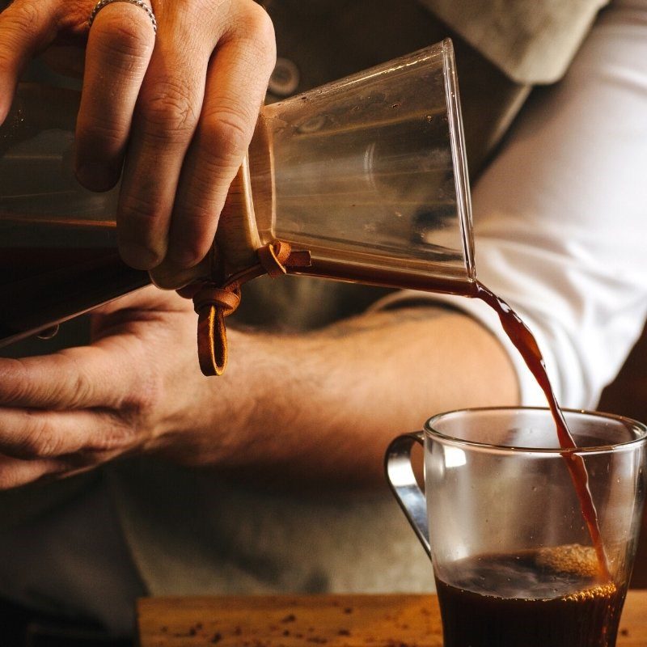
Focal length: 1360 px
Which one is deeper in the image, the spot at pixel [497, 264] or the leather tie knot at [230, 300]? spot at pixel [497, 264]
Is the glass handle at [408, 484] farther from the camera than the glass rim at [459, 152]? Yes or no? yes
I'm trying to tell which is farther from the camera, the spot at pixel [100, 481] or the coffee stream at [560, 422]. spot at pixel [100, 481]
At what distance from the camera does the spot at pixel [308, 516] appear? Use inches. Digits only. 32.0
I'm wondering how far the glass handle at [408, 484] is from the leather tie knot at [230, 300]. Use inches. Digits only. 6.2
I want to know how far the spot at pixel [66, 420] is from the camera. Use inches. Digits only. 21.8
